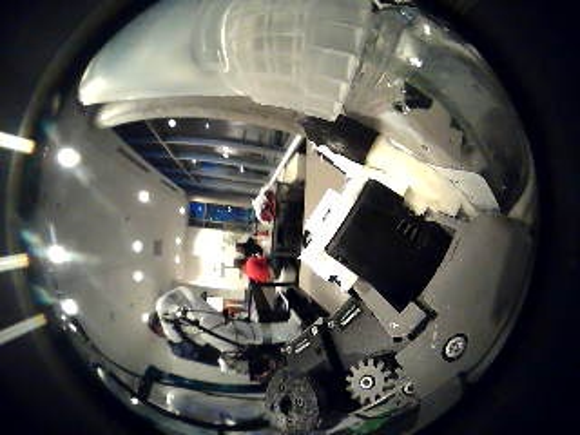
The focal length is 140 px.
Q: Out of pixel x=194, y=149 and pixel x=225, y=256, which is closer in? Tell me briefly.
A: Between pixel x=194, y=149 and pixel x=225, y=256, the one closer to the camera is pixel x=194, y=149.
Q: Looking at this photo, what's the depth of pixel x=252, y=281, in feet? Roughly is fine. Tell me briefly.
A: From where the picture was taken, pixel x=252, y=281 is about 5 ft away.
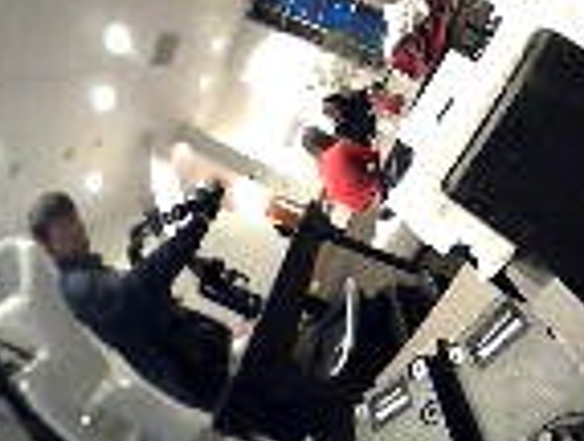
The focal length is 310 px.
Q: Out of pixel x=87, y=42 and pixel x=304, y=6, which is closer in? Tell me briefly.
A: Between pixel x=87, y=42 and pixel x=304, y=6, the one closer to the camera is pixel x=87, y=42.
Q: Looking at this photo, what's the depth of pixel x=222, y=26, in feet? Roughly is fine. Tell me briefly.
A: From where the picture was taken, pixel x=222, y=26 is about 18 ft away.
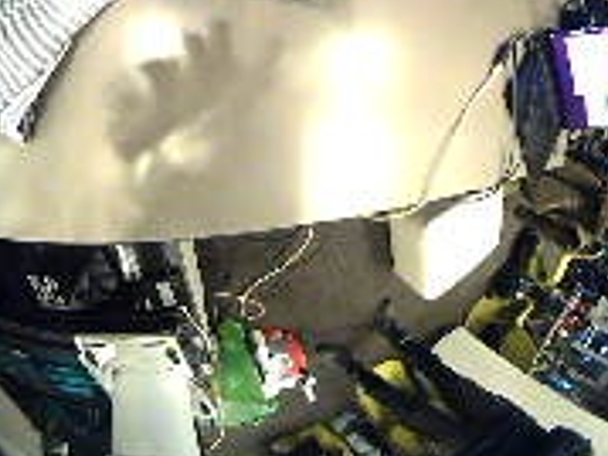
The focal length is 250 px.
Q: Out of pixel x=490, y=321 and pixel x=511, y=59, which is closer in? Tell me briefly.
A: Between pixel x=490, y=321 and pixel x=511, y=59, the one closer to the camera is pixel x=511, y=59.
